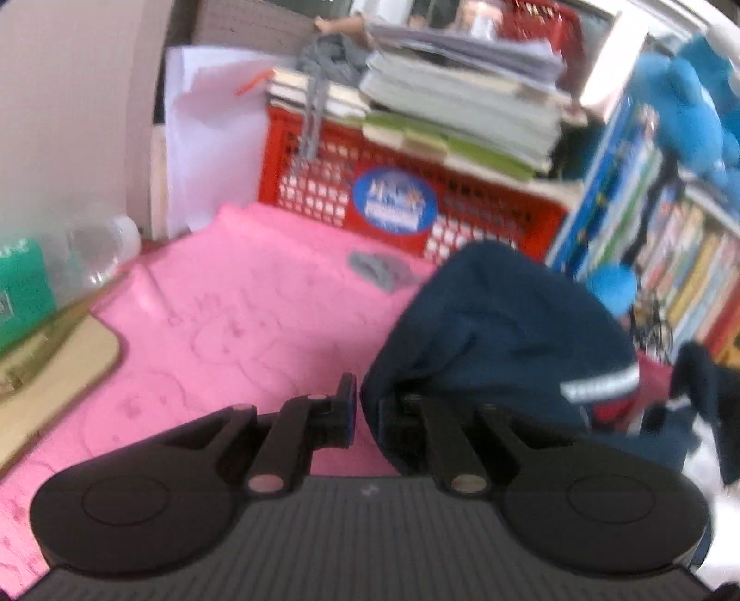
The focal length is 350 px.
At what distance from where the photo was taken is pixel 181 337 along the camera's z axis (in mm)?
212

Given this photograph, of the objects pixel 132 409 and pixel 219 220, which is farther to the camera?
pixel 219 220

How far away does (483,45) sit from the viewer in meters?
0.243

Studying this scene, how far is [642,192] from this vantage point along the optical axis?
294 mm

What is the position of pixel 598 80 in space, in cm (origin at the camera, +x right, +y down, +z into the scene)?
(23.7, -22.8, 24.4)

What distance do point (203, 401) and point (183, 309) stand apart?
90mm

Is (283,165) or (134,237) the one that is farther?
(283,165)

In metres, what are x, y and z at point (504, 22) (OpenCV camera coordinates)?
(0.145, -0.298, 0.260)

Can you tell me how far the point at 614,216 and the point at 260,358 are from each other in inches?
15.16

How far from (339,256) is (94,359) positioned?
9.89 inches

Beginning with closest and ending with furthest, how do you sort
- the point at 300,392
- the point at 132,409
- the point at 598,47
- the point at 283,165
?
the point at 132,409
the point at 300,392
the point at 598,47
the point at 283,165

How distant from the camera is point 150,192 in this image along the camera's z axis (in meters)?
0.280

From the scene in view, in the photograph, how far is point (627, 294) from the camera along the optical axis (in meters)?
0.309

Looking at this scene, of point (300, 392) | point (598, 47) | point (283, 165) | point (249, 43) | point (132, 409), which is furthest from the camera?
point (283, 165)

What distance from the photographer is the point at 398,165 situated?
1.190ft

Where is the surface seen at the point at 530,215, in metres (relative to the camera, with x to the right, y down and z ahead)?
(0.171, -0.091, 0.331)

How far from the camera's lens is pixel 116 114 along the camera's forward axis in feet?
0.650

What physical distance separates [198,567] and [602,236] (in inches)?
16.80

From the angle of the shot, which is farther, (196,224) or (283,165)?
(283,165)

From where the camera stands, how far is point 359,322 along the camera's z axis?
27.6cm

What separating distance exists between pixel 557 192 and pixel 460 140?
96 millimetres

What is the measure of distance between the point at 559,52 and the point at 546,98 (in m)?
0.095

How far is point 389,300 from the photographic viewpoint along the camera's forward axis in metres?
0.314
